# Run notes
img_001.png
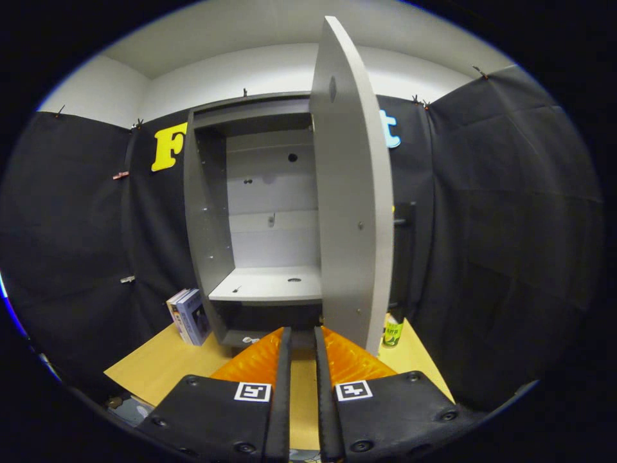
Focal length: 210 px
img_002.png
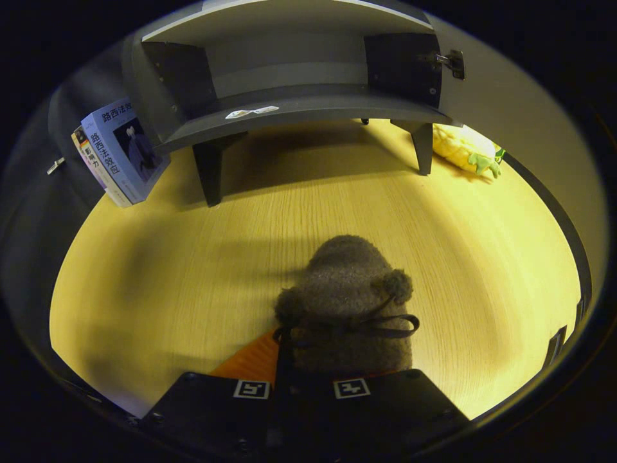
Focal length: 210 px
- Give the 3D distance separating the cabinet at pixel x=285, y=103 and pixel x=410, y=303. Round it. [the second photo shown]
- 0.27 m.
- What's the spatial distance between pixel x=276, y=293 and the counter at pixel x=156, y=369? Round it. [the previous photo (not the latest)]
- 0.58 m.
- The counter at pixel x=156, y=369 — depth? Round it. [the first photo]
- 0.42 m.
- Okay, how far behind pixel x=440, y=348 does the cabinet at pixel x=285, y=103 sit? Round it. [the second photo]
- 0.07 m.
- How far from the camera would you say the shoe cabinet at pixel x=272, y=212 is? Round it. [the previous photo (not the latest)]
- 0.77 m.
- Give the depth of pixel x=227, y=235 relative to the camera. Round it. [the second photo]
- 0.23 m.
